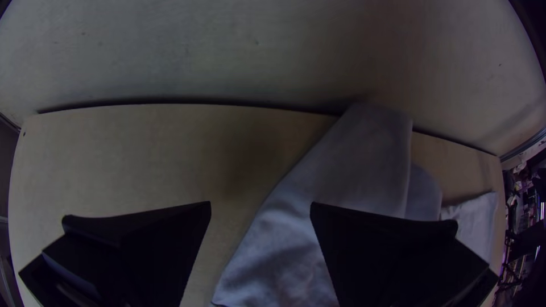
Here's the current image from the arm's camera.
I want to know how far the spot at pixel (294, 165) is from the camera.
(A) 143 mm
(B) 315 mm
(A) 143 mm
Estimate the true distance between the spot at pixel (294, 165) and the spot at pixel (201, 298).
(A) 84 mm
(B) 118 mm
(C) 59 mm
(B) 118 mm
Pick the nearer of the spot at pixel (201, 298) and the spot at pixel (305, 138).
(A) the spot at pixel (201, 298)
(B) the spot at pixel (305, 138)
(A) the spot at pixel (201, 298)
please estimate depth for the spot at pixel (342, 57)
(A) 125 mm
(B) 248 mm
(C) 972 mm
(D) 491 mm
(A) 125 mm
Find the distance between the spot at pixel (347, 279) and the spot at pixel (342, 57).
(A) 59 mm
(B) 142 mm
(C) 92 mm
(B) 142 mm
